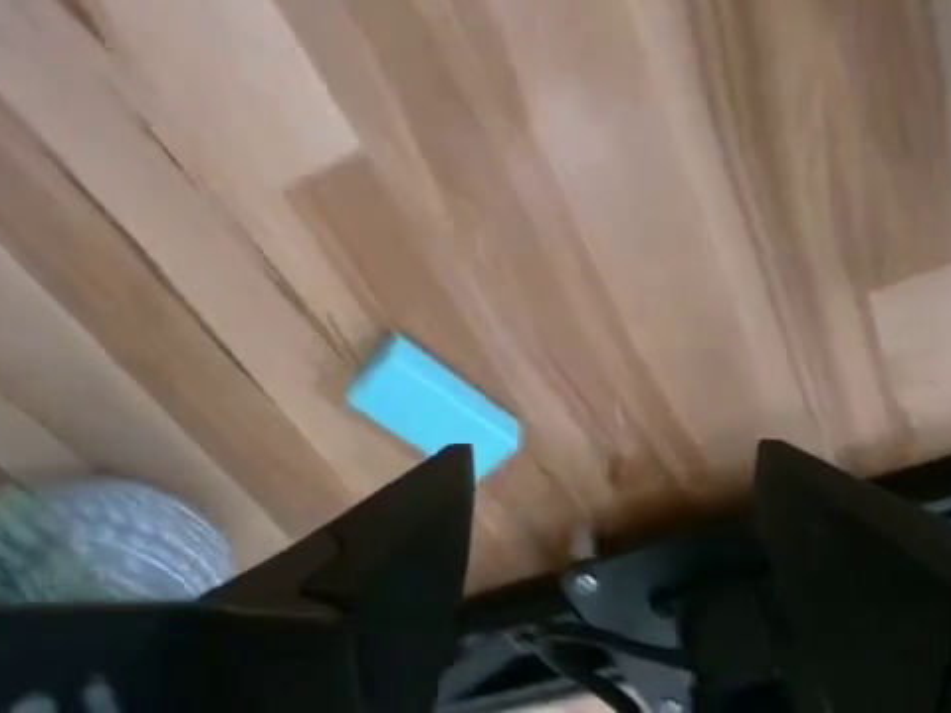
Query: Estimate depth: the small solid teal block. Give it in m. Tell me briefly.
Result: Estimated at 0.235 m.
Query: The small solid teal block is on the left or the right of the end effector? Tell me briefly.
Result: Left for the small solid teal block.
